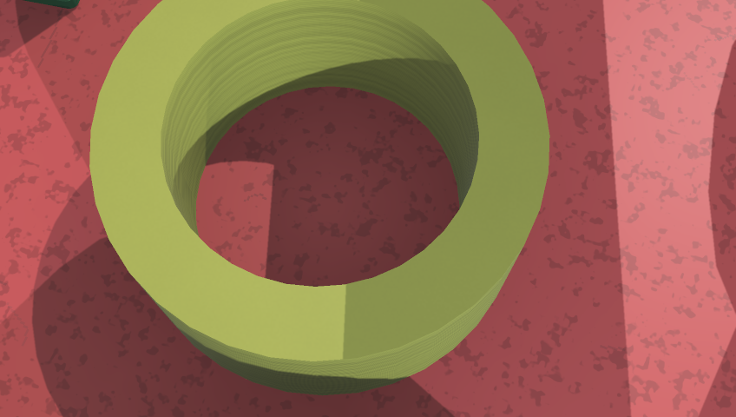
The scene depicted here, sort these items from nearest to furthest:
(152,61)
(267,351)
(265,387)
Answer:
(267,351) < (152,61) < (265,387)

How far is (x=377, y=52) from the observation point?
250mm

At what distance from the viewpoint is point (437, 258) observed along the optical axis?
0.205 meters

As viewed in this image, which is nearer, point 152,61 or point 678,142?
point 152,61

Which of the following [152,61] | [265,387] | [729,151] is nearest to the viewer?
[152,61]

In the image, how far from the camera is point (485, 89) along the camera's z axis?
0.220m

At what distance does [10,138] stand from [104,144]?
0.069 meters

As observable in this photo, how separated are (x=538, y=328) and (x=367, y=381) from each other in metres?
0.052

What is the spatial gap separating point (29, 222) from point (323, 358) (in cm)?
11.0

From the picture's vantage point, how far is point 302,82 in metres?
0.270

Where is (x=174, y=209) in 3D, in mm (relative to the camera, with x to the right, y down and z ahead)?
(-45, 0, 209)

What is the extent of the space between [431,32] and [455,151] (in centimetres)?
4.1

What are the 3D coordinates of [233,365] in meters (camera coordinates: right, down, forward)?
(-0.034, 0.040, 0.229)

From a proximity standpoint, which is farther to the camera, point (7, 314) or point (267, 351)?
point (7, 314)

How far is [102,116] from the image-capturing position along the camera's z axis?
21.7 cm

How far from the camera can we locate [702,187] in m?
0.264

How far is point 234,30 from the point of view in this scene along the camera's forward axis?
0.231 metres

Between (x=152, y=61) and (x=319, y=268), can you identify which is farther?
(x=319, y=268)

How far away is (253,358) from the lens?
0.205 metres

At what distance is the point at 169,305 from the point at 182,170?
0.051 metres

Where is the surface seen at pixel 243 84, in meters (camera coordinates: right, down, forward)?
(-0.035, -0.035, 0.256)

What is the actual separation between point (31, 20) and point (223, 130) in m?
0.074

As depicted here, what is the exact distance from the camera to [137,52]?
224 millimetres
